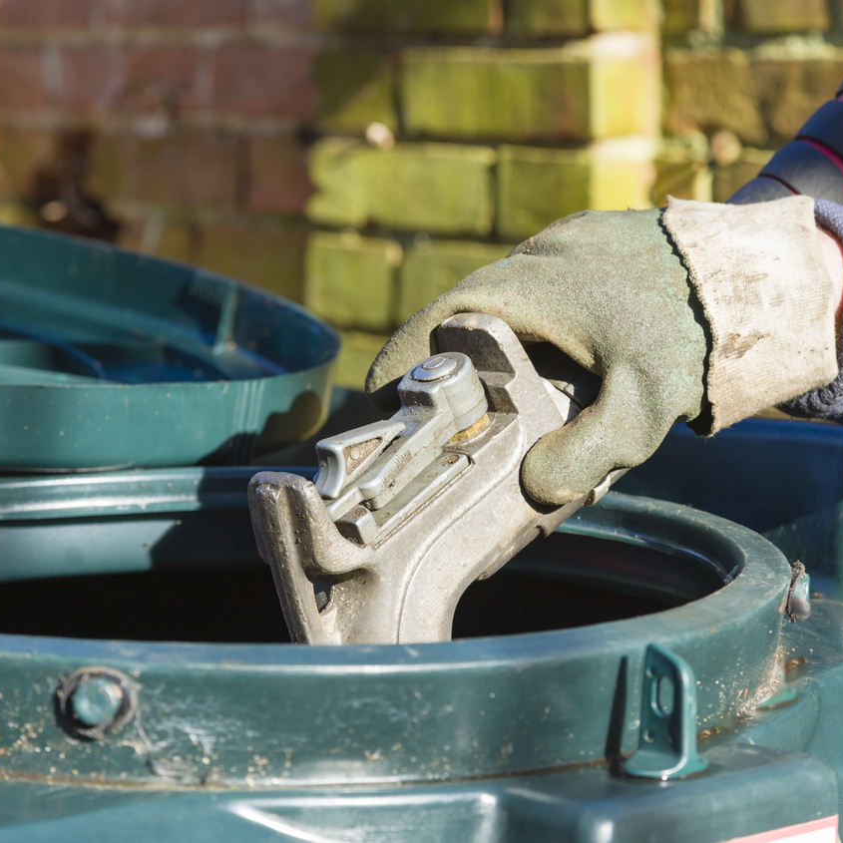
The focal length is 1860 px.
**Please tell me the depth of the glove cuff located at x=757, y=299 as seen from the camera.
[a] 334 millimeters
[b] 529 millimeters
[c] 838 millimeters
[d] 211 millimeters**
c

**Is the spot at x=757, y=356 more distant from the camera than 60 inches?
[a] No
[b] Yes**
a

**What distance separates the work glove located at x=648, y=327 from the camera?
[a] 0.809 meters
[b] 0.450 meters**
a

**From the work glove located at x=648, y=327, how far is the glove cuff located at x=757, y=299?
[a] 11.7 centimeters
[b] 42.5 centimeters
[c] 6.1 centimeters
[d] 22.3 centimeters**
c

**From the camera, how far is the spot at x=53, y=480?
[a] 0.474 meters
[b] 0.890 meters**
b

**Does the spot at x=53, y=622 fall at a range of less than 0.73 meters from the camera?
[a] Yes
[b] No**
b

